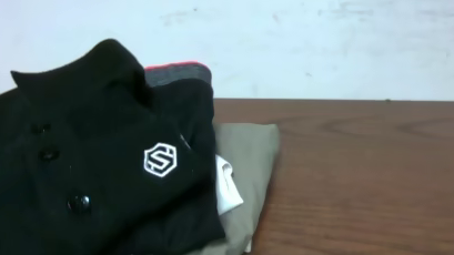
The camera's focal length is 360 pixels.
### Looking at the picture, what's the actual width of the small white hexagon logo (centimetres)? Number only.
2.0

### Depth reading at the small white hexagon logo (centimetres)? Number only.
23.5

